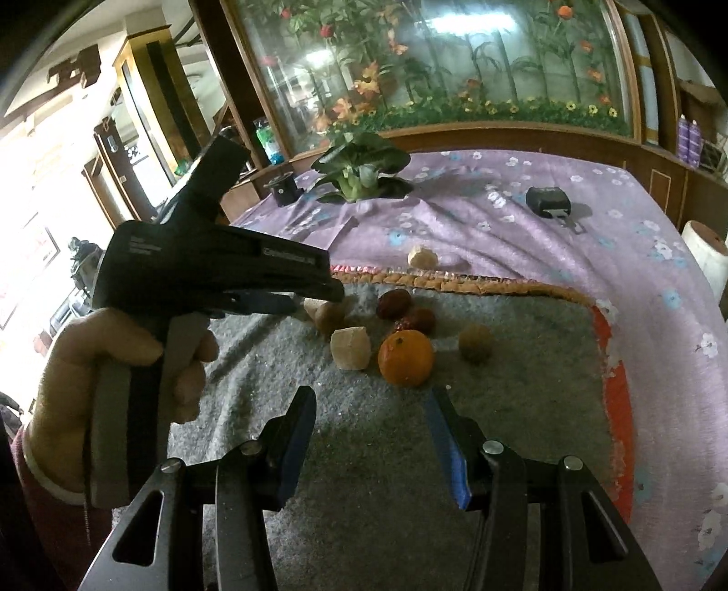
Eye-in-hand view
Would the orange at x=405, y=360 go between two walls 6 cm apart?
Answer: yes
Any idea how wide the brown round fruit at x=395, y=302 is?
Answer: about 2.6 cm
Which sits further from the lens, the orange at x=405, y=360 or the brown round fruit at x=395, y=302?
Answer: the brown round fruit
